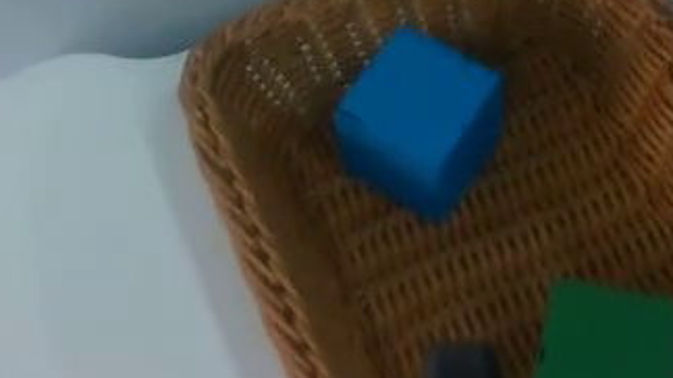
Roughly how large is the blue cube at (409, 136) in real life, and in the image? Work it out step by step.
True span ~ 6.8 cm
Edge pixels: (379, 191), (459, 50)
Span in the image = sqrt((459 - 379)**2 + (191 - 50)**2) = 162 px
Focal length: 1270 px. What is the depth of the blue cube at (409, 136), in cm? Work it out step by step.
Distance from the camera = focal length * true span / span in the image = 1270 * 6.8 / 162 = 53.3 cm
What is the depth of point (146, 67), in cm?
59.4
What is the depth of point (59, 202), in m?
0.56
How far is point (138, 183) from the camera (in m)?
0.56
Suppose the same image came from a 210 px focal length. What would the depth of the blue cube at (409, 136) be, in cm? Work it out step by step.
Distance from the camera = focal length * true span / span in the image = 210 * 6.8 / 162 = 8.8 cm
